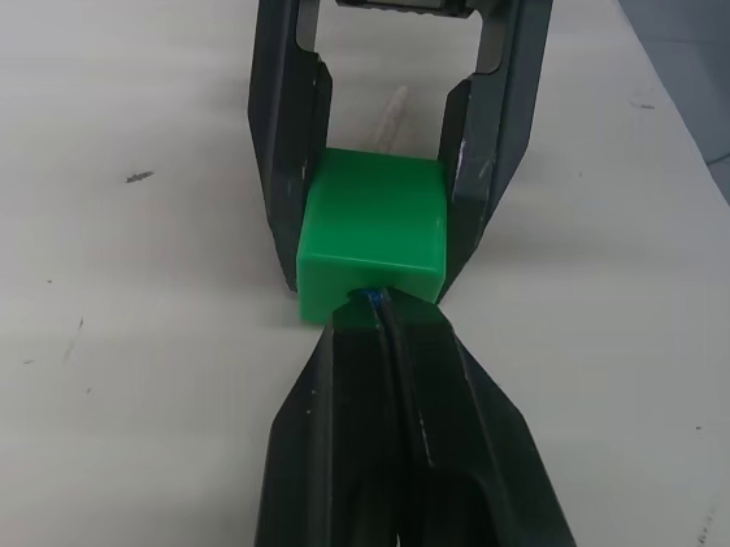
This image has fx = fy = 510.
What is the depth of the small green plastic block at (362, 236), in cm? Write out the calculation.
Physical size ≈ 2.8 cm
Edges: (302, 236), (446, 236)
Size in pixels = 446 - 302 = 144 px
Distance = focal length * physical size / size in pixels = 510 * 2.8 / 144 = 9.9 cm
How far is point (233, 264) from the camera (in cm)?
12.3
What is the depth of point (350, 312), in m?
0.088
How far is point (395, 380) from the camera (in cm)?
6.8
